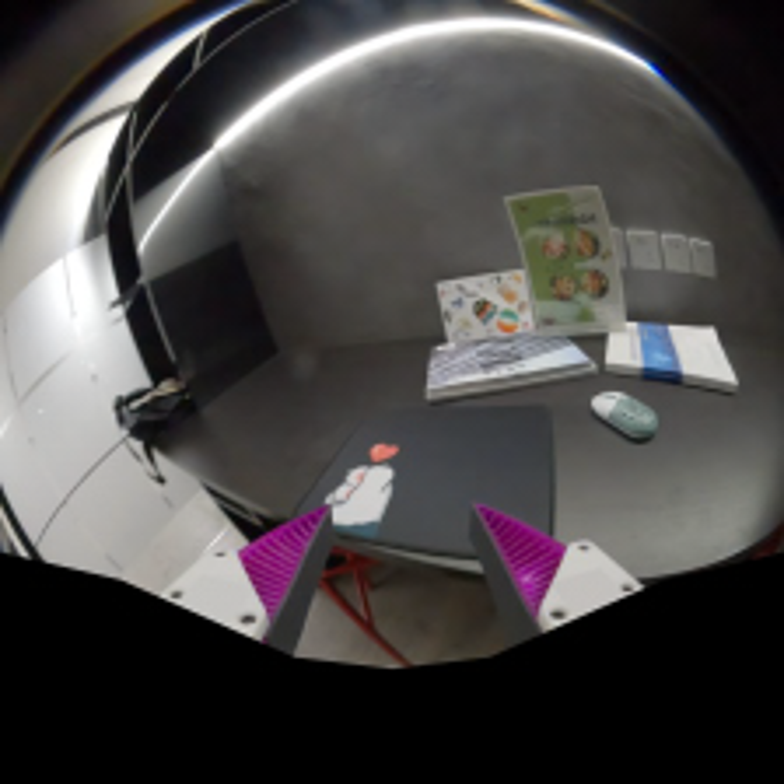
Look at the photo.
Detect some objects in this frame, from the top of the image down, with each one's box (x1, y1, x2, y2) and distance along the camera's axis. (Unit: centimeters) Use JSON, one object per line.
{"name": "green picture card", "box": [504, 186, 626, 336], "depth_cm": 47.5}
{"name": "white patterned card", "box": [438, 270, 532, 343], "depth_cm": 65.2}
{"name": "white book", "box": [427, 332, 598, 402], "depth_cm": 55.1}
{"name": "black bag", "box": [116, 378, 192, 483], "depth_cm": 68.9}
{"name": "computer mouse", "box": [592, 392, 658, 441], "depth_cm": 31.0}
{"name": "black mouse pad", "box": [301, 406, 553, 556], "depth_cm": 35.9}

